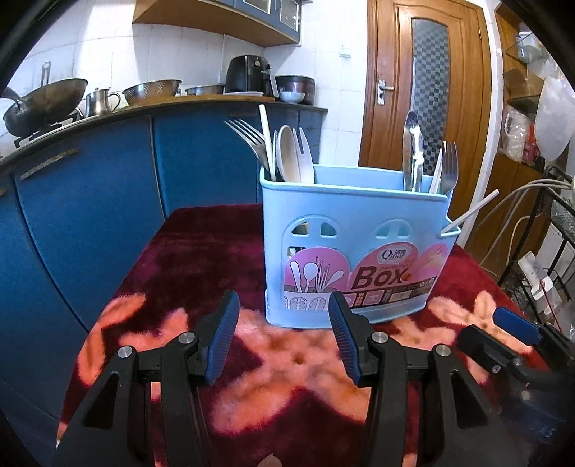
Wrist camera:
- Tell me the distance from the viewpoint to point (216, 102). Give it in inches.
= 23.0
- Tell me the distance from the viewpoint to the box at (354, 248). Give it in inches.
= 6.1
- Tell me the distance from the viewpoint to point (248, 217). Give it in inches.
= 15.6
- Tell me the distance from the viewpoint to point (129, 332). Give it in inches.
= 6.6
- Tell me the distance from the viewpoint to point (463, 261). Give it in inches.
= 11.7
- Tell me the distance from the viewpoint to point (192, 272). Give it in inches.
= 10.3
